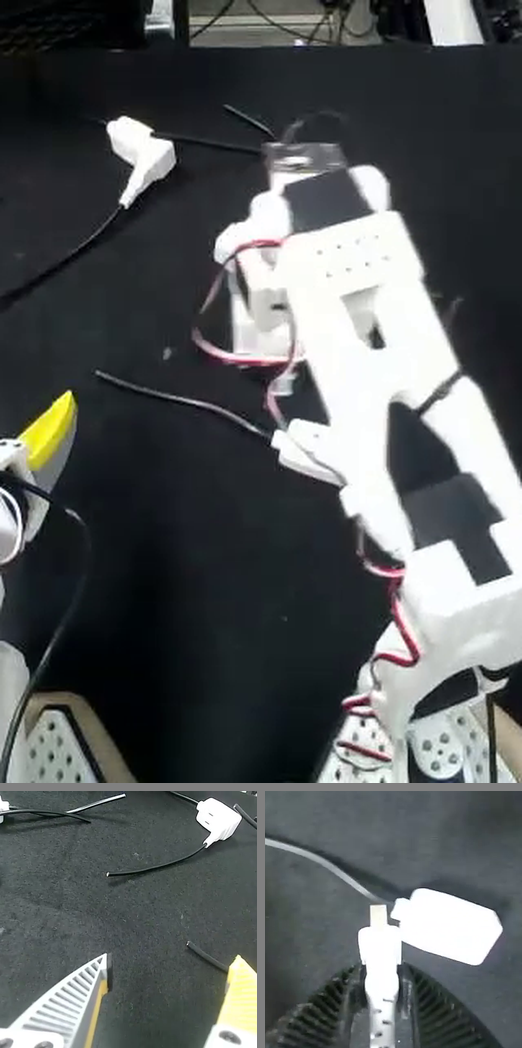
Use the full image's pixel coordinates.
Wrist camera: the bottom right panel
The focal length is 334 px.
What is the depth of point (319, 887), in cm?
18.9
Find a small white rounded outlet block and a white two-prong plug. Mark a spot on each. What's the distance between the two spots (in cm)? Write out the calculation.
Small white rounded outlet block: pixel (450, 926), depth ≈ 17.8 cm
White two-prong plug: pixel (379, 948), depth ≈ 11.7 cm
Offset across the image ≈ 3.5 cm
Depth offset = 17.8 - 11.7 = 6.1 cm
Distance = √(offset across the image² + depth offset²) = √(3.5² + 6.1²) = 7.0 cm
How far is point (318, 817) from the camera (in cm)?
16.8
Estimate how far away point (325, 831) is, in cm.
17.2
